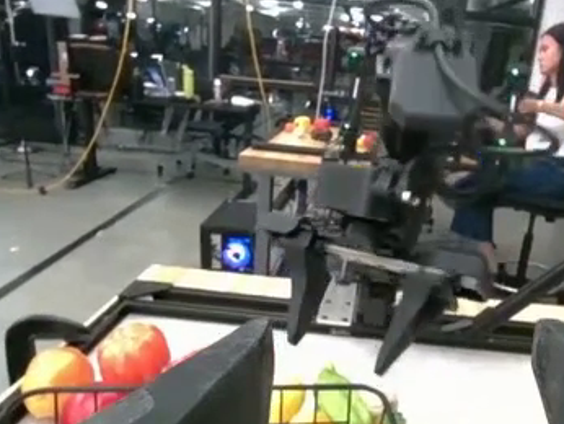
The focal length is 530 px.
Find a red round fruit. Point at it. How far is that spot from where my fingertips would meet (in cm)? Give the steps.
Where the fingertips would meet: pixel (405, 347), depth: about 11.0 cm
Red round fruit: pixel (134, 348), depth: about 57.3 cm
Forward = object depth - fingertip depth = 57.3 - 11.0 = 46.3 cm
Right of the fingertips: about -25.1 cm
Down from the fingertips: about 8.3 cm
Straight-line distance = sqrt(forward^2 + right^2 + down^2) = sqrt(46.3^2 + (-25.1)^2 + 8.3^2) = 53.3 cm
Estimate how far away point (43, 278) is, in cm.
258.1
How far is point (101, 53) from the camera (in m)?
3.444
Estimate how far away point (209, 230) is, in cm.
219.9
